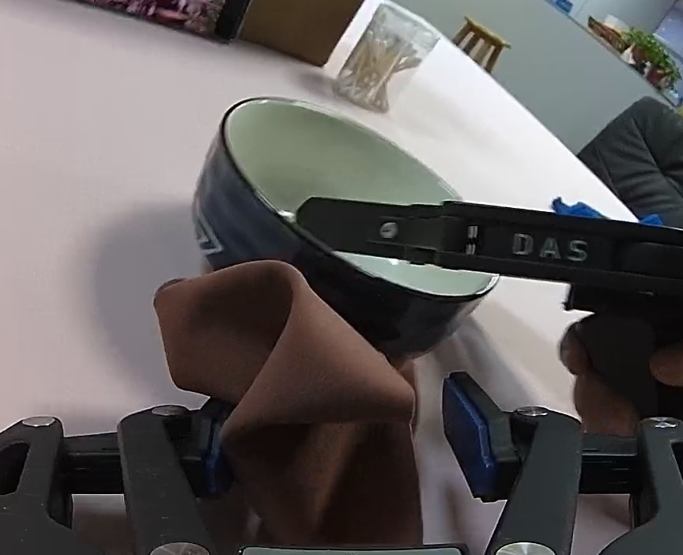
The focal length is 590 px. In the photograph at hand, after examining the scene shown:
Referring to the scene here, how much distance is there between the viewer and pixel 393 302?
0.173 m

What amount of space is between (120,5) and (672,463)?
1.363 ft

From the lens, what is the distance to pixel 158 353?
17.8 cm

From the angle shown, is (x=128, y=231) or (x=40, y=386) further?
(x=128, y=231)

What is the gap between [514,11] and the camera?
9.808 feet

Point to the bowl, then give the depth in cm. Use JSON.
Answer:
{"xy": [322, 171], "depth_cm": 24.0}

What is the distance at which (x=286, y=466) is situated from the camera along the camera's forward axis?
114 mm

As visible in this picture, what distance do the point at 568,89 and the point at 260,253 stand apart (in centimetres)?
365.8

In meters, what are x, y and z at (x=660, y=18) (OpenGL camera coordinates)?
(3.274, 2.617, -4.984)

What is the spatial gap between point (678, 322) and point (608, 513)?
0.295 feet

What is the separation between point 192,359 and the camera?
133mm

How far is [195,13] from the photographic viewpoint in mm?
395

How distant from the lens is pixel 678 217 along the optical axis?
1.684 m

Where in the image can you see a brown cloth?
(291, 353)

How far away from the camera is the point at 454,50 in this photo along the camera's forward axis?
1.063 metres

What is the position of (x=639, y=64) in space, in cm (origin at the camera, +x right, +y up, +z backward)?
(213.1, 149.8, -362.6)

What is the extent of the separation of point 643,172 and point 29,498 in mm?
2091

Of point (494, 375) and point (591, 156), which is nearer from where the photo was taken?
point (494, 375)

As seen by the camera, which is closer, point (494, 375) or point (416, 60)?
point (494, 375)
